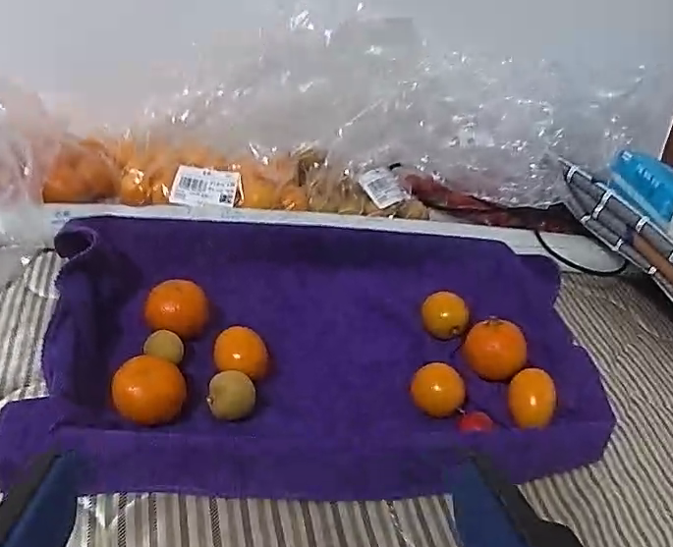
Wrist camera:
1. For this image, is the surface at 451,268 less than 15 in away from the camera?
Nope
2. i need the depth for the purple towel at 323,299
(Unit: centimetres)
I'd say 44.0 cm.
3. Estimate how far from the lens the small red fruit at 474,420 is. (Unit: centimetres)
The small red fruit at 474,420 sits about 34.3 cm away.
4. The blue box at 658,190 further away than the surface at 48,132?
Yep
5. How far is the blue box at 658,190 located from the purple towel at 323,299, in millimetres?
My estimate is 393 mm.
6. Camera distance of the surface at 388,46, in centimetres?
Around 57.4 cm.
